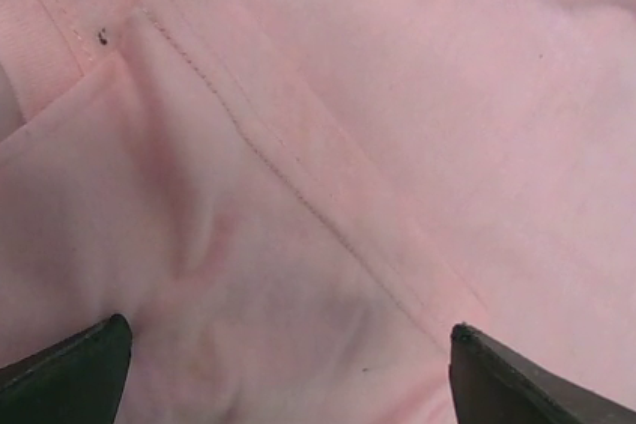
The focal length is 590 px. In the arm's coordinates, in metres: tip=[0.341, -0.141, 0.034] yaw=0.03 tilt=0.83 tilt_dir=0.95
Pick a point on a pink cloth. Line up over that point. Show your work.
Pink cloth: pixel (305, 137)
Going straight down, the gripper lands at: (239, 309)
Offset right in the image ≈ 0.021 m
Offset up in the image ≈ 0.047 m
Image right, in the arm's axes = (cos(yaw), sin(yaw)) = (cos(0.03), sin(0.03)) = (1.000, 0.030)
Image up, in the arm's axes = (-sin(yaw), cos(yaw)) = (-0.030, 1.000)
Move = offset right * image right + offset up * image up = 0.021 * (1.000, 0.030) + 0.047 * (-0.030, 1.000) = (0.020, 0.048) m
New position = tip + move = (0.341, -0.141) + (0.020, 0.048) = (0.361, -0.093) m
Length of the move = sqrt(0.020^2 + 0.048^2) = 0.052 m
Lined up before moving (within 0.02 m)? 0.052 >= 0.02, so no
